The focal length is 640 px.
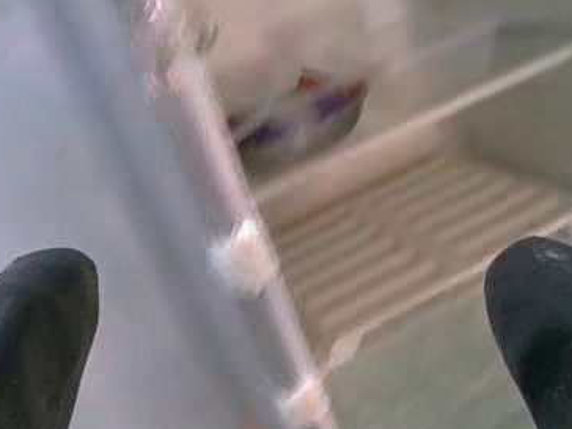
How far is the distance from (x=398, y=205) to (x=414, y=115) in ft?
0.790

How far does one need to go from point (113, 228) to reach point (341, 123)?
1.288 ft

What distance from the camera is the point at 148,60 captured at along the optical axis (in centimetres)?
35.3

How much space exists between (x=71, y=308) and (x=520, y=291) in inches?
2.53

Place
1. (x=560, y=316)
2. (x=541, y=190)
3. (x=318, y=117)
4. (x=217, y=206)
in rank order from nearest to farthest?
(x=560, y=316) → (x=217, y=206) → (x=318, y=117) → (x=541, y=190)

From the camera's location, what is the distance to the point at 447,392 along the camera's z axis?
65.8 centimetres

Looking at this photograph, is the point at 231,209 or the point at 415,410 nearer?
the point at 231,209

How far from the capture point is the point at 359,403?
24.11 inches

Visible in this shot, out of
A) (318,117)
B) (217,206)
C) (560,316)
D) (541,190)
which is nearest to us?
(560,316)

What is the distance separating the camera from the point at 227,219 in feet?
1.345

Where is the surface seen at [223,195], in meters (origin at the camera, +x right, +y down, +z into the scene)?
(-0.040, -0.012, 0.405)

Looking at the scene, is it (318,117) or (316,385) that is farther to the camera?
(318,117)

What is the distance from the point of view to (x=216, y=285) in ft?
1.386

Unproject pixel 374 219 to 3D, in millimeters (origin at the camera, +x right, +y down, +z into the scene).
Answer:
(111, 7, 806)

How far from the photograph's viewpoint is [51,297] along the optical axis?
0.080 meters

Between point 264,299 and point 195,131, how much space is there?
0.126 meters

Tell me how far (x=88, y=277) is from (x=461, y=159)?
83.1 cm

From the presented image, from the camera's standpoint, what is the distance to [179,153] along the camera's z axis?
0.385 m

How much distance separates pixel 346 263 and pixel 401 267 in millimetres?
72

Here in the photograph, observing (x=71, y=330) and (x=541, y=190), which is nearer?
(x=71, y=330)

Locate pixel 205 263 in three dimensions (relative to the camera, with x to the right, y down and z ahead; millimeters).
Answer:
(-54, 33, 419)

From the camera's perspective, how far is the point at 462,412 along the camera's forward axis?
0.676 meters

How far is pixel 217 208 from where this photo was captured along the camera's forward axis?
1.329ft
